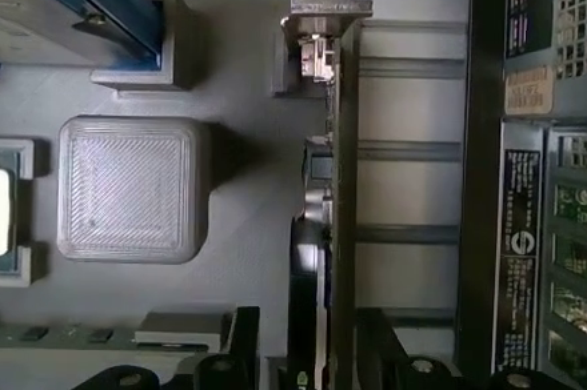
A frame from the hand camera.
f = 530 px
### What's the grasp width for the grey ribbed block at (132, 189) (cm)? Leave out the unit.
2.9

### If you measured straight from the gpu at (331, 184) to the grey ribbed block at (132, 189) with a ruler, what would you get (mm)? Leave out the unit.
83

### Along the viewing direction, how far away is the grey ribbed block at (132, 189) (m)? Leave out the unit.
0.100

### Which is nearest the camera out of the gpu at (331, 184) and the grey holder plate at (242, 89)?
gpu

